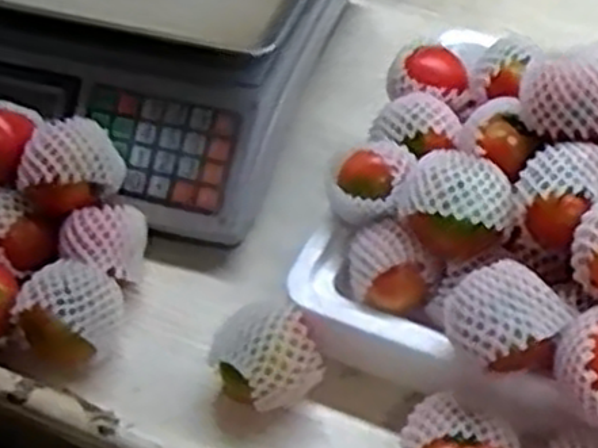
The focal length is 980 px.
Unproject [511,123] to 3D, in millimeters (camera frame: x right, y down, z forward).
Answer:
(136, -64, 612)

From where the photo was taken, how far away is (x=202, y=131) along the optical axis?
2.228 feet

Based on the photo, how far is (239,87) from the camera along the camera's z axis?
670 millimetres

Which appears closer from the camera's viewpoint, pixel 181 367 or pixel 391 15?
pixel 181 367

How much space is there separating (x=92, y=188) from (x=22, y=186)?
4.6cm

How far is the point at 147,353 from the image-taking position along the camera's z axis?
634mm

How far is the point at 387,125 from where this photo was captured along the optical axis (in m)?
0.643

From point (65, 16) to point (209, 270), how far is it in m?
0.212

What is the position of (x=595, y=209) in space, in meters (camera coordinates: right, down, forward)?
(0.165, -0.008, 0.532)

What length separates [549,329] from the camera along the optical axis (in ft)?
1.701

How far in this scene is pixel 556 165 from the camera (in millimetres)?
571

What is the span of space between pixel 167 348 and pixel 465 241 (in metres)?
0.203

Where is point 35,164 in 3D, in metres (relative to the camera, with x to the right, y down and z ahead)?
(-0.171, -0.040, 0.648)

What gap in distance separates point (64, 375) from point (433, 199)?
0.256 meters

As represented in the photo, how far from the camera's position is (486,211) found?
572mm

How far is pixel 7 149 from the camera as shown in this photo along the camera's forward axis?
0.665 m

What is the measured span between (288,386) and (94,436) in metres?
0.117

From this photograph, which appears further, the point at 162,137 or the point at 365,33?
the point at 365,33

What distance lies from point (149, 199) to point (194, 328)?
0.102 metres

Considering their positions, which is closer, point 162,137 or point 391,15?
point 162,137

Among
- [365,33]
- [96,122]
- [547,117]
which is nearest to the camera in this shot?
[547,117]

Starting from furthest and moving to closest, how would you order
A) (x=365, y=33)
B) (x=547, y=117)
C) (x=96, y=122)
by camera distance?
(x=365, y=33), (x=96, y=122), (x=547, y=117)

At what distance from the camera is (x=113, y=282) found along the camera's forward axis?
0.629 m
